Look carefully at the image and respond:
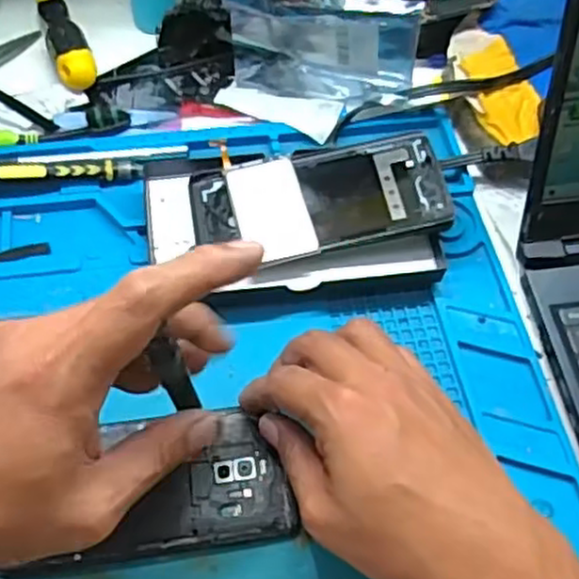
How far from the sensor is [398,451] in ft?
0.990

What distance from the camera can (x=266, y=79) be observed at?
531mm

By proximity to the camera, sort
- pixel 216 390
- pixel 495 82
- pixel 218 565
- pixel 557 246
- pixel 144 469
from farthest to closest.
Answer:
pixel 495 82, pixel 557 246, pixel 216 390, pixel 218 565, pixel 144 469

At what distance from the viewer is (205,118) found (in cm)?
52.0

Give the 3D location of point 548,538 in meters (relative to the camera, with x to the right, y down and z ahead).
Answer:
(0.108, 0.104, 0.301)

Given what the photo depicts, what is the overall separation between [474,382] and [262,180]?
0.181 m

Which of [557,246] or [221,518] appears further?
[557,246]

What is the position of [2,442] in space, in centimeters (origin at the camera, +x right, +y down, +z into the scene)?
(-10.1, 5.4, 24.8)

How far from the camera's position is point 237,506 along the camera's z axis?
1.218ft

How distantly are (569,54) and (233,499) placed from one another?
0.973 feet

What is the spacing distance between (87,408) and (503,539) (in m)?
0.172

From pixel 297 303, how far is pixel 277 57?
198mm

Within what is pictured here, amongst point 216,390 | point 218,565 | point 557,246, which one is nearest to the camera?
point 218,565

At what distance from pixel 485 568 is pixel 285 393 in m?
0.115

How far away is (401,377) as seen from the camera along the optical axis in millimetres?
331

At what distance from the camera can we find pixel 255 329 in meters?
0.426

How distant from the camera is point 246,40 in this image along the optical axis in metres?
0.511

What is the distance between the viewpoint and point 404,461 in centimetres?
30.0

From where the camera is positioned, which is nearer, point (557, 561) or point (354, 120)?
point (557, 561)

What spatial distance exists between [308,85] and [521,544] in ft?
1.167

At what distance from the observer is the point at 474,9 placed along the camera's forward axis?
54.0 cm

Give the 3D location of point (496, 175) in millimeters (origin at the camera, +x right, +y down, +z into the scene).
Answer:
(144, -79, 504)
